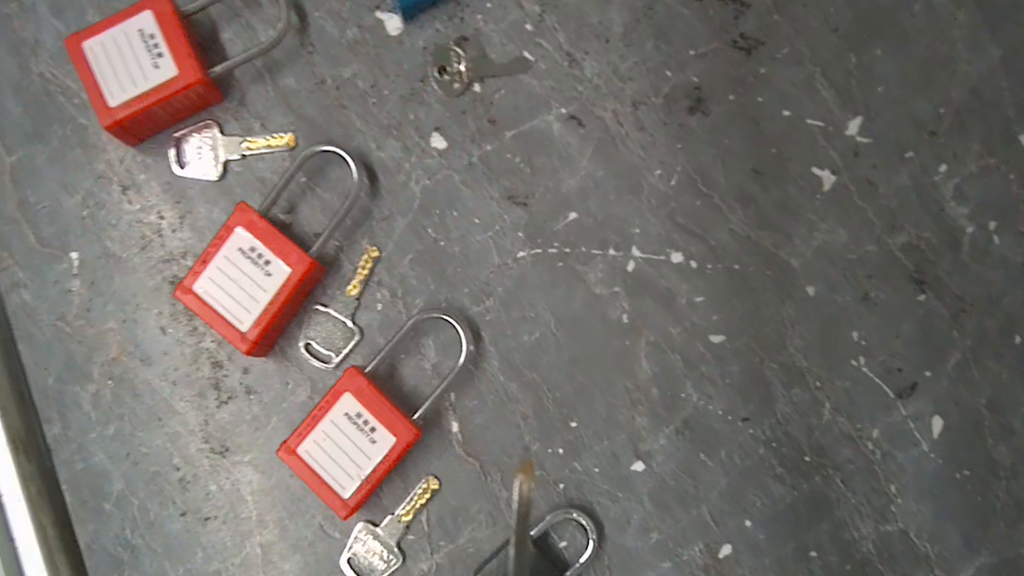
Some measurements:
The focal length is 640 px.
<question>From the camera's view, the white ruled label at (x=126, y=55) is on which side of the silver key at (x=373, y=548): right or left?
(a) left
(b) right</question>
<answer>a</answer>
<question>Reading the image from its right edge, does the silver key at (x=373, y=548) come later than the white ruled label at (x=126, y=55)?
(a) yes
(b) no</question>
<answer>b</answer>
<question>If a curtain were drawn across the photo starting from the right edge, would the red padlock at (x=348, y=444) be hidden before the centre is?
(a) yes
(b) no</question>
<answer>b</answer>
